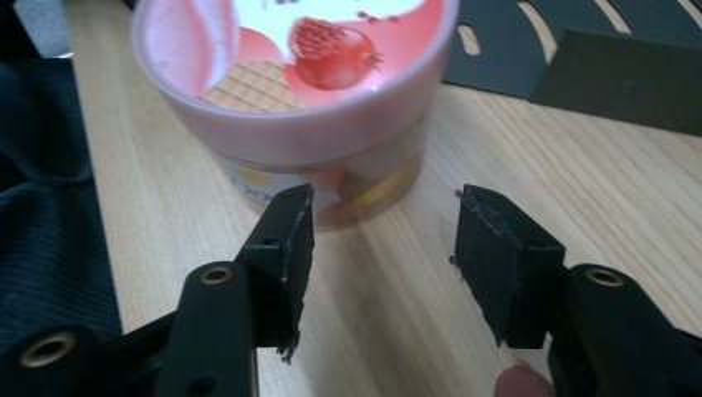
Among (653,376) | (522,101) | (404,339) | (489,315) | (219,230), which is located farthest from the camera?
(522,101)

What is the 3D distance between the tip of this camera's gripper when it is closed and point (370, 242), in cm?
3.3

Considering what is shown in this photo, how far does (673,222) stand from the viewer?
0.460 feet

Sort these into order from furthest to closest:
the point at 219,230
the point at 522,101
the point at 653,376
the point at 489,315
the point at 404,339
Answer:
the point at 522,101
the point at 219,230
the point at 404,339
the point at 489,315
the point at 653,376

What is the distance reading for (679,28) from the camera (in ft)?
0.61

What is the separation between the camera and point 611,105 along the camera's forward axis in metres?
0.16

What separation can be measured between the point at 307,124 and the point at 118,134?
0.472 feet

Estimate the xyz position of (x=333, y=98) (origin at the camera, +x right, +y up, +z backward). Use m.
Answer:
(-0.004, 0.023, -0.084)

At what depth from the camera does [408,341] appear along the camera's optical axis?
12.6cm

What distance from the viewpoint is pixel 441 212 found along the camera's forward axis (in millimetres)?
148

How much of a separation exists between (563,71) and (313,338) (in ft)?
0.48

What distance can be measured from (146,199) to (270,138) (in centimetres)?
10.4

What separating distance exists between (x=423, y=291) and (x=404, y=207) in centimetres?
3.5

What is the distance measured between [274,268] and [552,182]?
13.0 cm

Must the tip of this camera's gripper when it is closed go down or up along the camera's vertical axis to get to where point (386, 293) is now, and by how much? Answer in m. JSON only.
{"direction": "down", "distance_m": 0.029}

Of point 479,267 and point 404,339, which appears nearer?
point 479,267

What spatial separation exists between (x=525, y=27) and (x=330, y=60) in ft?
0.52

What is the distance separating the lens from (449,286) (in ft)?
0.44

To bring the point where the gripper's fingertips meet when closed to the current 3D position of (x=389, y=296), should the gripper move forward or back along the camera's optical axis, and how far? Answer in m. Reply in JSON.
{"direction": "forward", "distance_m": 0.021}

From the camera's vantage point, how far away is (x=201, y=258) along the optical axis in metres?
0.14

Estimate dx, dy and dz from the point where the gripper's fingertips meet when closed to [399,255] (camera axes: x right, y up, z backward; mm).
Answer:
(10, -16, -28)

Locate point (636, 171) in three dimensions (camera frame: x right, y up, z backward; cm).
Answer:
(12.1, 1.1, -15.1)

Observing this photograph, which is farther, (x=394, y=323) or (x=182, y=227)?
(x=182, y=227)

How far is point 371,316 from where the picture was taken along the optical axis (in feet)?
0.43

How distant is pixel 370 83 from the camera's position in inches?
3.35

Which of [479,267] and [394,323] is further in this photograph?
[394,323]

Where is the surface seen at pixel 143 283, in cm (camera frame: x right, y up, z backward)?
(-8.2, -3.4, -14.2)
